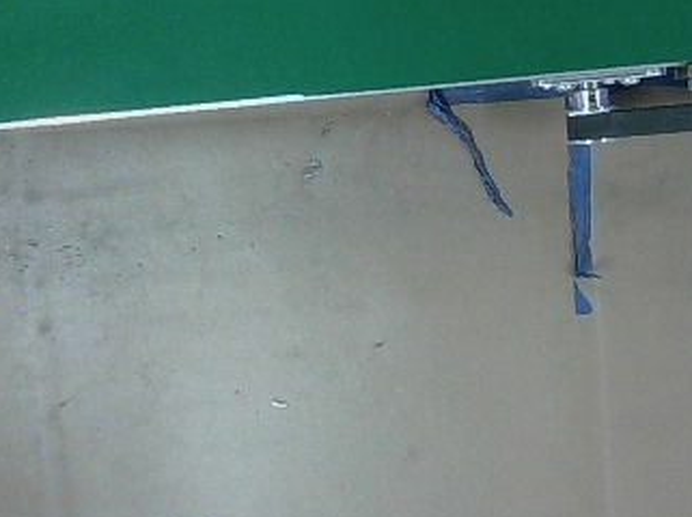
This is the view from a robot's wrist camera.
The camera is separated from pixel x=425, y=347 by forty-five centimetres.
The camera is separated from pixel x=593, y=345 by forty-four centimetres.
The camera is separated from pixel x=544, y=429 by forty-five centimetres.
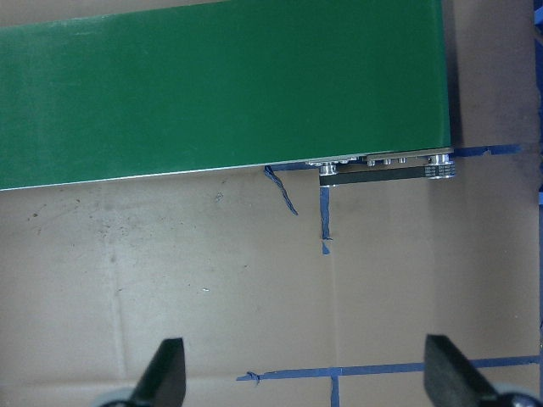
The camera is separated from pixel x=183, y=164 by thirty-seven centimetres.
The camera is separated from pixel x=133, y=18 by thirty-six centimetres.
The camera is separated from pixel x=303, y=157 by thirty-six centimetres.
